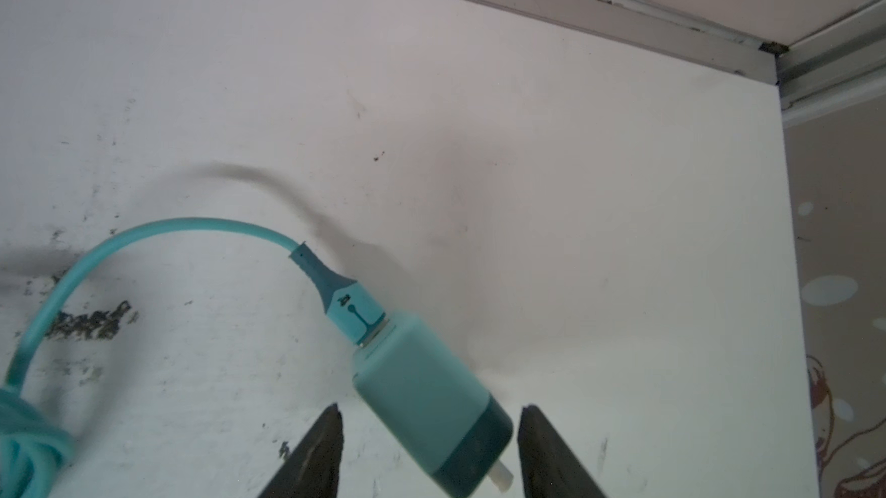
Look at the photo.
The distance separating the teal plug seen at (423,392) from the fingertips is 8 millimeters.
